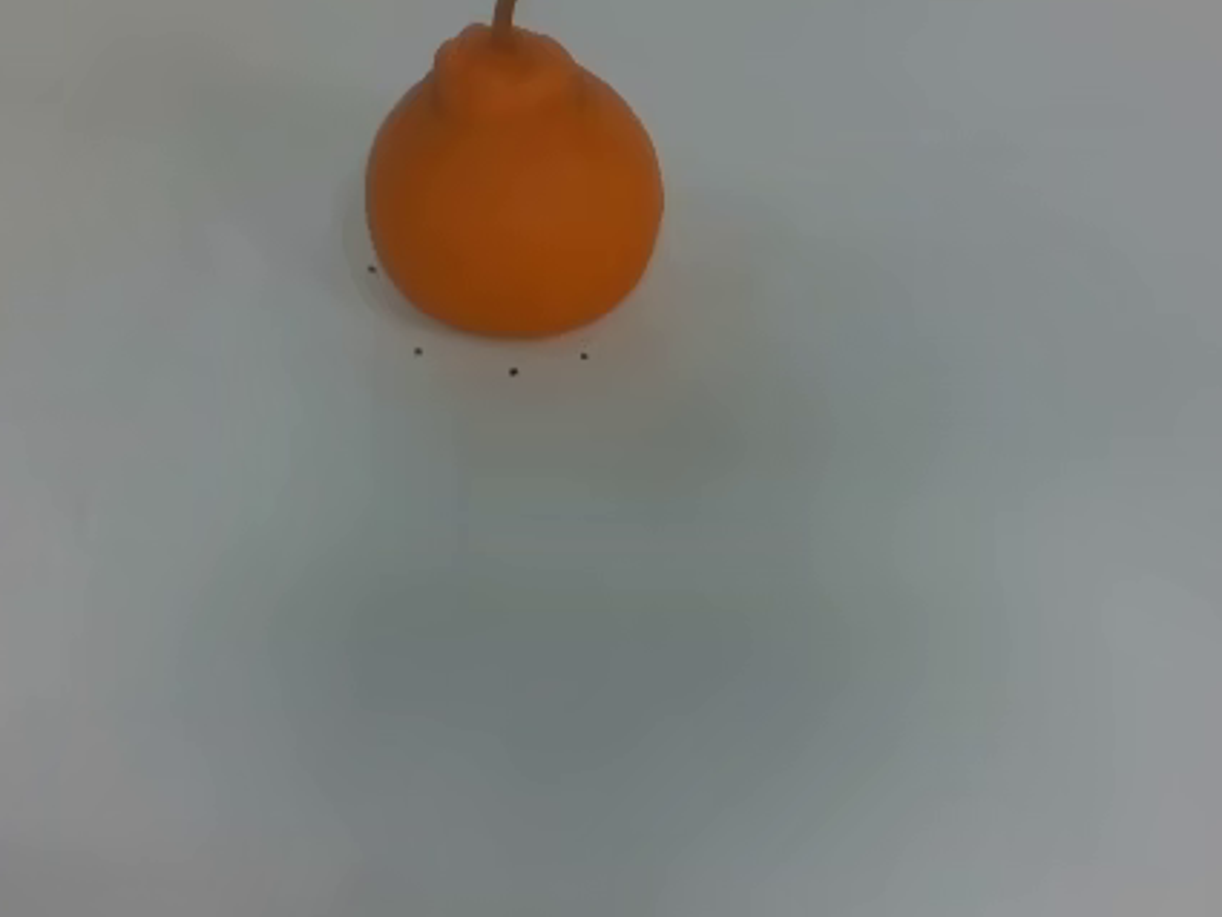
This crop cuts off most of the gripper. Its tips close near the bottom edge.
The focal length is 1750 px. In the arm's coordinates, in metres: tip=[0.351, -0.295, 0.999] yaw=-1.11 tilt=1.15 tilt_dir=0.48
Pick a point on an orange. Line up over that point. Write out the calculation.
Orange: at (513, 194)
Spot straight below the gripper: below the picture
Gap right in the picture ≈ -0.012 m
Gap up in the picture ≈ 0.312 m
Picture right, in the arm's axes = (cos(yaw), sin(yaw)) = (cos(-1.11), sin(-1.11)) = (0.445, -0.896)
Picture up, in the arm's axes = (-sin(yaw), cos(yaw)) = (0.896, 0.445)
Move = gap right · picture right + gap up · picture up = -0.012 · (0.445, -0.896) + 0.312 · (0.896, 0.445) = (0.274, 0.150) m
New position = tip + move = (0.351, -0.295) + (0.274, 0.150) = (0.625, -0.145) m
Length of the move = √(0.274² + 0.150²) = 0.312 m
Lined up already (within 0.02 m)? 0.312 ≥ 0.02, so no
